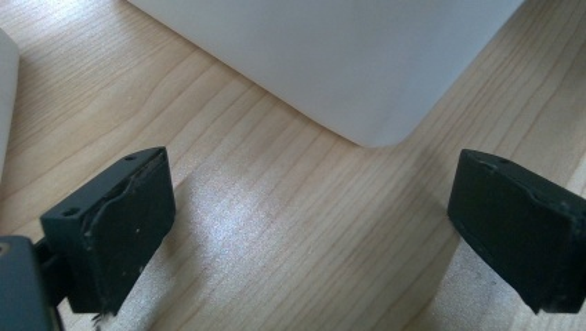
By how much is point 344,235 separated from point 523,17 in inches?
5.40

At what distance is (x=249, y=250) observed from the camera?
9.9cm

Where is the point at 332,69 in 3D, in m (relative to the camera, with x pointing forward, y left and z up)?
(0.091, -0.012, 0.029)

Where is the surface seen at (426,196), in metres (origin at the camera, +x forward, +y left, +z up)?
(0.108, -0.048, -0.011)

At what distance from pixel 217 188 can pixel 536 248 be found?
91 millimetres

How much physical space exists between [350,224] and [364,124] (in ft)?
0.112

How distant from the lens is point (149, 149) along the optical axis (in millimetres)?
85

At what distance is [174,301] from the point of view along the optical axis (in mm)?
92

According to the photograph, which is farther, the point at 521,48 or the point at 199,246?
the point at 521,48

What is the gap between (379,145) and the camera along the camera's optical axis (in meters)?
0.109

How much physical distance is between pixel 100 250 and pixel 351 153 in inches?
3.30

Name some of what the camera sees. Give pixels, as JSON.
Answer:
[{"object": "bin", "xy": [332, 62]}]

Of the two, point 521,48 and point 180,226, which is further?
point 521,48

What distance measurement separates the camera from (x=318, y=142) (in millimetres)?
115

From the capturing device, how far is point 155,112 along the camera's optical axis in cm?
11.8

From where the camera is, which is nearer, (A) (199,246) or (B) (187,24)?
(A) (199,246)

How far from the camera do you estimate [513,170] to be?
0.074 m

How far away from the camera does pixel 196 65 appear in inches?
5.01
